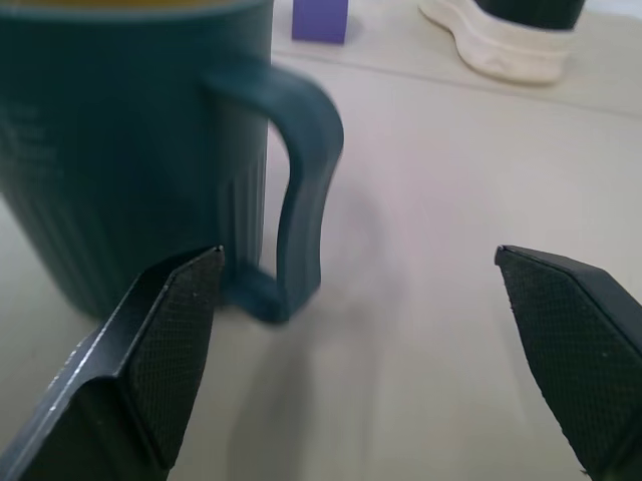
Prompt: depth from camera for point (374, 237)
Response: 6 in.

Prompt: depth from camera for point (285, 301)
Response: 4 in.

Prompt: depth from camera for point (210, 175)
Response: 4 in.

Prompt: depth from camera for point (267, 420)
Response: 4 in.

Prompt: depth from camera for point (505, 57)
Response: 12 in.

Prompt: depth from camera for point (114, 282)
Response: 4 in.

